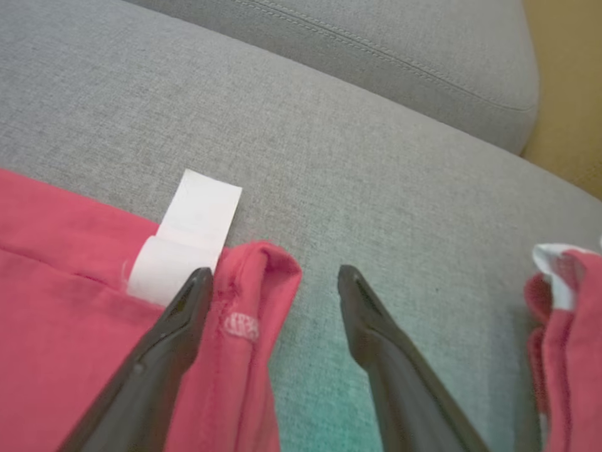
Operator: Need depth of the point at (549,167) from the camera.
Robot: 15.3 inches
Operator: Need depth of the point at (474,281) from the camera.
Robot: 6.3 inches
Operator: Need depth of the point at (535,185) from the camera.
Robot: 9.5 inches
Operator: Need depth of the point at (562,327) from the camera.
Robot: 4.7 inches
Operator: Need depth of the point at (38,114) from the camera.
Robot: 5.0 inches
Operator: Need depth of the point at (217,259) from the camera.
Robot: 4.3 inches
